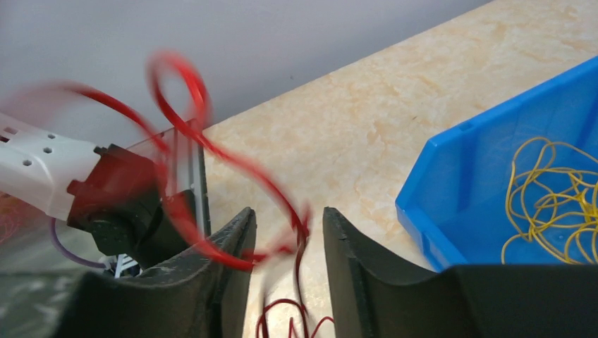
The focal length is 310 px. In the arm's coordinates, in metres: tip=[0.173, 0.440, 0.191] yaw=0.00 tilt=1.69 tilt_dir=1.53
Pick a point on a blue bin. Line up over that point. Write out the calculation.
Blue bin: at (451, 213)
Going straight down, the gripper lands at: (350, 336)
Error right in the picture ≈ 0.117 m
Error up in the picture ≈ 0.096 m
Picture right, in the arm's axes = (cos(yaw), sin(yaw)) = (cos(0.00), sin(0.00)) = (1.000, 0.000)
Picture up, in the arm's axes = (-sin(yaw), cos(yaw)) = (0.000, 1.000)
Move = error right × picture right + error up × picture up = 0.117 × (1.000, 0.000) + 0.096 × (0.000, 1.000) = (0.117, 0.096) m
New position = tip + move = (0.173, 0.440) + (0.117, 0.096) = (0.290, 0.536) m
Distance to move = √(0.117² + 0.096²) = 0.151 m
Already lined up (within 0.02 m)? 0.151 ≥ 0.02, so no
